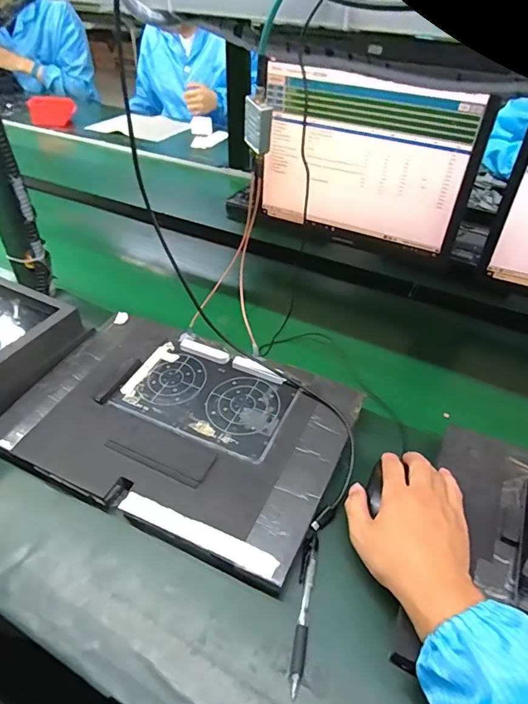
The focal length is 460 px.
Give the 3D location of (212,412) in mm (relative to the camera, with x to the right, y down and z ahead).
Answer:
(-63, 74, 553)

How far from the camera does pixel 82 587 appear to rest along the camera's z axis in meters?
0.438

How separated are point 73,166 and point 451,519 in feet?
5.591

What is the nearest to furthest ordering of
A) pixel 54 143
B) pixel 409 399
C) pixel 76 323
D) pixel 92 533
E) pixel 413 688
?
pixel 413 688, pixel 92 533, pixel 76 323, pixel 409 399, pixel 54 143

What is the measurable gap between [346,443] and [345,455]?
0.014 metres

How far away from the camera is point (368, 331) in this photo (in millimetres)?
941

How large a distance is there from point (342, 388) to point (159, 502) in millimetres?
260

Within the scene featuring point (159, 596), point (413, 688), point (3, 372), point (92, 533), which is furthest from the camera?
point (3, 372)

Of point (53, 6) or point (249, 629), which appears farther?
point (53, 6)

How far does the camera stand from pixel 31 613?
422 millimetres

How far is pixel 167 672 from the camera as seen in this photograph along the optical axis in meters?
0.388

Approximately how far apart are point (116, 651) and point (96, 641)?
0.021 meters

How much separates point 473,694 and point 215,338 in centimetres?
47.3

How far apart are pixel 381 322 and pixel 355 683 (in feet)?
2.153

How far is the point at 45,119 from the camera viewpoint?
145.9 centimetres

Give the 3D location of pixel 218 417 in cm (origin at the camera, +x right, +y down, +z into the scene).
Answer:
(-5.5, 7.8, 54.8)

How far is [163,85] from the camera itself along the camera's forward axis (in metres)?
1.613

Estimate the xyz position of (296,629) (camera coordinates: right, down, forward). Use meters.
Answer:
(0.029, 0.247, 0.408)

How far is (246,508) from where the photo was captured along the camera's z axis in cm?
46.9

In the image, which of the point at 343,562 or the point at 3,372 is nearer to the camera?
the point at 343,562

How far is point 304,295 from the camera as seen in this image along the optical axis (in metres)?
0.971

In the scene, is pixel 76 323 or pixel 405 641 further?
pixel 76 323

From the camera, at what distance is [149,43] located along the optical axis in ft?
5.171
